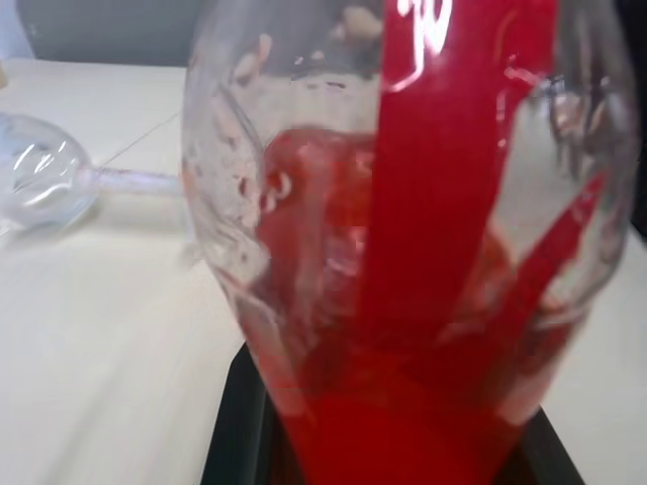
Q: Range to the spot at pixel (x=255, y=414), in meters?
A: approximately 0.064 m
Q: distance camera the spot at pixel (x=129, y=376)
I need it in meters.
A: approximately 0.177 m
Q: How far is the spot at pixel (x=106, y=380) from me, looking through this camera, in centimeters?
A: approximately 17.4 cm
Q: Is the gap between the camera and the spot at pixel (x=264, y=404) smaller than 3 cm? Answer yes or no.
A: no
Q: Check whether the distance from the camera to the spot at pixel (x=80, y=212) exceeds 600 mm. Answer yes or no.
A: no
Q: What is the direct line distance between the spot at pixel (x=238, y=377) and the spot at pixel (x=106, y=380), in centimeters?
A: approximately 12.3 cm
